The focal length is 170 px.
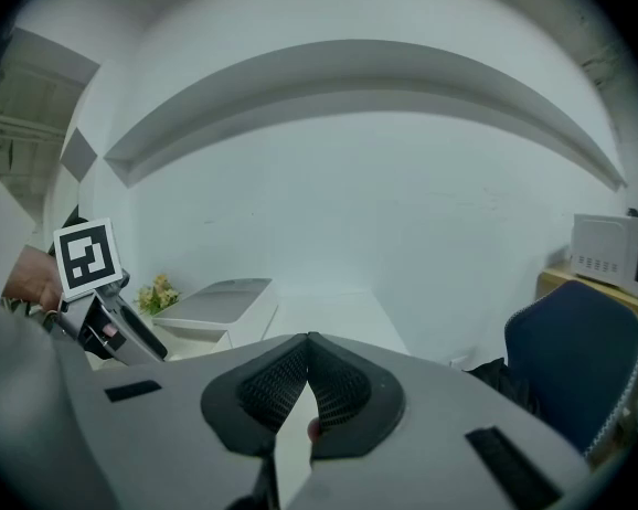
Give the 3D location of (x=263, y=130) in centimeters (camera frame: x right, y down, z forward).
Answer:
(-17.6, -40.5, 44.7)

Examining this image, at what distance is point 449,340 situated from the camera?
509 mm

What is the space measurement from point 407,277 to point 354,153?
40.6 cm

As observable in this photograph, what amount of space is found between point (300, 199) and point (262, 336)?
37.8cm

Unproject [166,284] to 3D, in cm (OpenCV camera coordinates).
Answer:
(-55.4, 11.0, 46.5)

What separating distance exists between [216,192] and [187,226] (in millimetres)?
187

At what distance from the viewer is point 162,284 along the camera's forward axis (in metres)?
0.458

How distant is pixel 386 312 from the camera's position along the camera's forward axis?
0.508 meters

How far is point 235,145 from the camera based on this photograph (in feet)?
1.509

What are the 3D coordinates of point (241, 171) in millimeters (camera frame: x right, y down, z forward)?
(-251, -273, 474)

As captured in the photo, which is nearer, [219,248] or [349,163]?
[349,163]

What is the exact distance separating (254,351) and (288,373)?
0.021 meters

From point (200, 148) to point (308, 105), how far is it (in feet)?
1.377

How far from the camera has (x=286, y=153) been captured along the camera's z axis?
45.7cm

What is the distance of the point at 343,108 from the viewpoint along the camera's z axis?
1.381 feet

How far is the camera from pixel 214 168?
47.7 centimetres

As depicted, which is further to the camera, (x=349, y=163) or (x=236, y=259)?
(x=236, y=259)

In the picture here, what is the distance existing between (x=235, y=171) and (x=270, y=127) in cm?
18.6

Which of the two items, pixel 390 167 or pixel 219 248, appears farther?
pixel 219 248

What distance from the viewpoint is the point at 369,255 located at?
1.599 ft

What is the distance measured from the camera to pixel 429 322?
0.505m
